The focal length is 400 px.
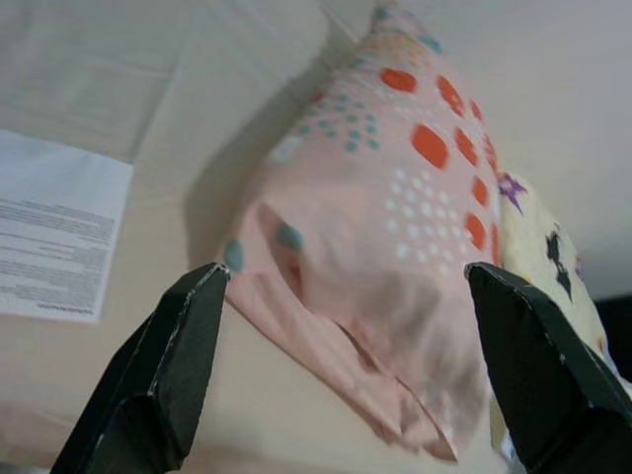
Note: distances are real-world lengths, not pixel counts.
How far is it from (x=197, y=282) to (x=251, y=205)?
0.301 meters

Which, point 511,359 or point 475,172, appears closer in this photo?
point 511,359

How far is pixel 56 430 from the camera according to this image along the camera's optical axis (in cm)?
28.7

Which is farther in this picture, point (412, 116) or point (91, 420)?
point (412, 116)

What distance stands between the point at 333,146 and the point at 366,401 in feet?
0.910

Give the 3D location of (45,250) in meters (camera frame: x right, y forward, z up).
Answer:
(-0.213, 0.312, -0.011)

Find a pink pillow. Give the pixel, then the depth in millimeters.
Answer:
(374, 226), 388 millimeters

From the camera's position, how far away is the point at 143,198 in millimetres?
383

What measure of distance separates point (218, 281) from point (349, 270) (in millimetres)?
291

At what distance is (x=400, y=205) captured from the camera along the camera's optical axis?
407 mm

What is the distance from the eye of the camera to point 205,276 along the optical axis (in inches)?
3.82

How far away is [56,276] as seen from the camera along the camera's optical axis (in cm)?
30.9

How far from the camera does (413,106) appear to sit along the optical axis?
518 mm

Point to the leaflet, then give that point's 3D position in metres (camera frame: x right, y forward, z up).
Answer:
[55, 237], at (-0.210, 0.320, -0.001)

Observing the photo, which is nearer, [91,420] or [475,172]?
[91,420]

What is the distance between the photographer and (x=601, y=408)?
0.064m

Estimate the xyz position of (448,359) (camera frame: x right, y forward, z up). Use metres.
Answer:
(0.135, 0.418, -0.129)

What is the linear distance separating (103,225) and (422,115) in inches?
15.32

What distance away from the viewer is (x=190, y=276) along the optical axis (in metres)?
0.100
